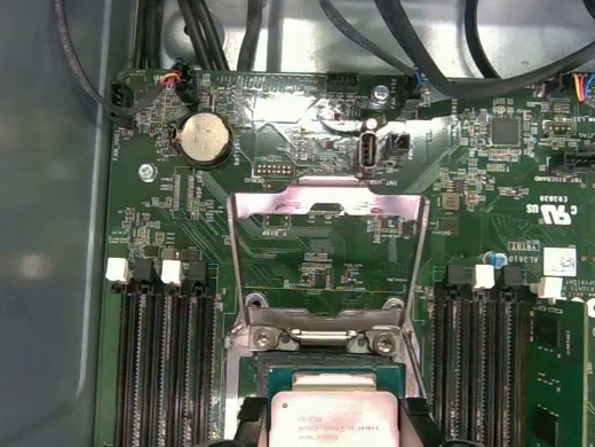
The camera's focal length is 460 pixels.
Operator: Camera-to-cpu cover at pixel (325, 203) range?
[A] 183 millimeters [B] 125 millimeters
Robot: [A]
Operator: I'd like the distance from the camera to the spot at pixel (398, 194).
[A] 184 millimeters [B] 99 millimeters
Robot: [A]
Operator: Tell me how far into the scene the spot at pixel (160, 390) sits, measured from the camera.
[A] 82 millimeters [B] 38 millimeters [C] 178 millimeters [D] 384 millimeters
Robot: [C]
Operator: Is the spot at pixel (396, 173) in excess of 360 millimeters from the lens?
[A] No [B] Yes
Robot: [A]
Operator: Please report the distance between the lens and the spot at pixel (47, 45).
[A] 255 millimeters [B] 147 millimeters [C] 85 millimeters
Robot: [B]
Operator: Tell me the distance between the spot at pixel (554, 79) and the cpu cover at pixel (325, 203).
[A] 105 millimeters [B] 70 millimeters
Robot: [A]
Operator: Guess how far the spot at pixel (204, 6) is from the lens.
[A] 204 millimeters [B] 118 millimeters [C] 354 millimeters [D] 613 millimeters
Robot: [A]
